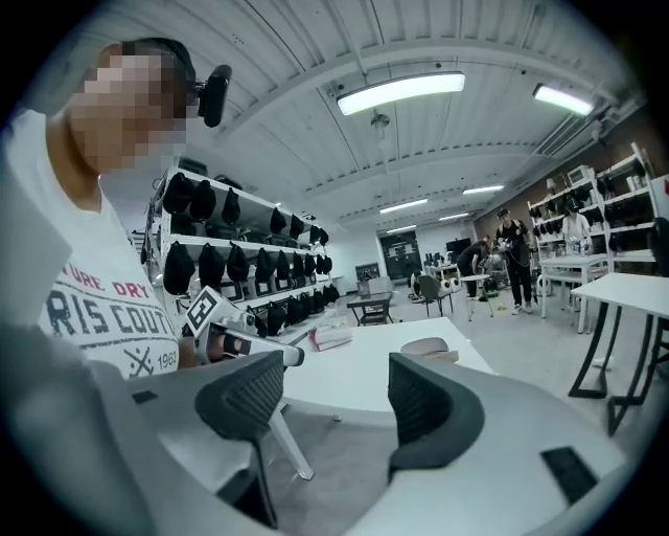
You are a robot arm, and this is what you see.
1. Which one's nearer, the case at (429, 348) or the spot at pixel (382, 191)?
The case at (429, 348).
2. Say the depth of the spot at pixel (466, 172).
Approximately 2.68m.
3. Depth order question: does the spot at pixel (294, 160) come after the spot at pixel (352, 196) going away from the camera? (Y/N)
N.
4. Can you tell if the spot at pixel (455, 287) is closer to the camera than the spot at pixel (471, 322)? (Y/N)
N.
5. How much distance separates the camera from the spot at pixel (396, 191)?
Approximately 3.52m.
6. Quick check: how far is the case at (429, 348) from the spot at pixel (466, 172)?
Approximately 4.40m.
